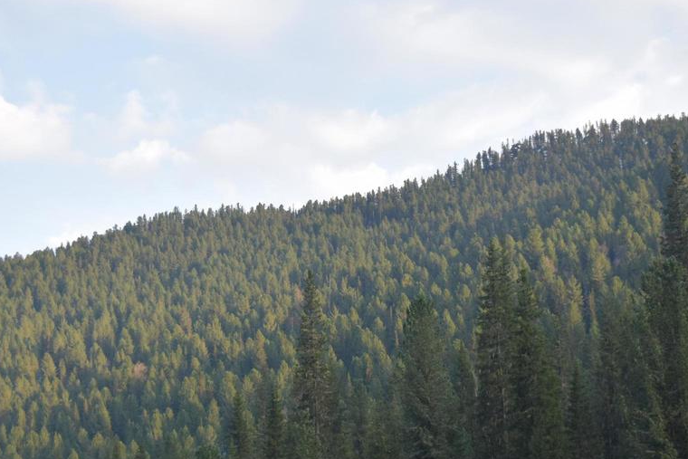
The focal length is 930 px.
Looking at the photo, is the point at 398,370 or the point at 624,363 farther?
the point at 398,370

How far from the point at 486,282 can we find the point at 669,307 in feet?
42.8

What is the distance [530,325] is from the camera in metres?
45.6

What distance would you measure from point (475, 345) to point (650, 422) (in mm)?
13601

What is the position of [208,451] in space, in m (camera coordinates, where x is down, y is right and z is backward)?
(15.27, -9.30, -62.63)

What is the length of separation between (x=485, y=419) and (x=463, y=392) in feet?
32.5

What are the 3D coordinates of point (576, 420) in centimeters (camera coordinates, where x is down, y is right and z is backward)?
(969, 1169, -4721)

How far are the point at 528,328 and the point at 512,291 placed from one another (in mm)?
5780

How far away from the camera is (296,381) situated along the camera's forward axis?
54.8m

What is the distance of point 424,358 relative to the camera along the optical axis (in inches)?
1922

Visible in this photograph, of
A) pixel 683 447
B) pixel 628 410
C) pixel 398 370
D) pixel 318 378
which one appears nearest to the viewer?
pixel 683 447

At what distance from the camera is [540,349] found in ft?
146

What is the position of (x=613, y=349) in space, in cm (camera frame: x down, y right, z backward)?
(819, 1808, -6351)

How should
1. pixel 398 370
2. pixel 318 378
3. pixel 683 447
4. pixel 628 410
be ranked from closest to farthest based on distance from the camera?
pixel 683 447 → pixel 628 410 → pixel 318 378 → pixel 398 370

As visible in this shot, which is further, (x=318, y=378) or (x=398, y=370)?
(x=398, y=370)

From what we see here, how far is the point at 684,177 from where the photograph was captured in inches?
2352

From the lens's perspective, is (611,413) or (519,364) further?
(611,413)

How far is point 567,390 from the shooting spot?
57020mm

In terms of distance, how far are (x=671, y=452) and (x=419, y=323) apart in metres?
20.3

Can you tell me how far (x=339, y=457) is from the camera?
48.7 metres

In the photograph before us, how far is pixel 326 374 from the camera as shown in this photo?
181 feet

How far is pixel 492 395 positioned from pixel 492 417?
3.64ft

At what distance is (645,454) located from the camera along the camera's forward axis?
1498 inches
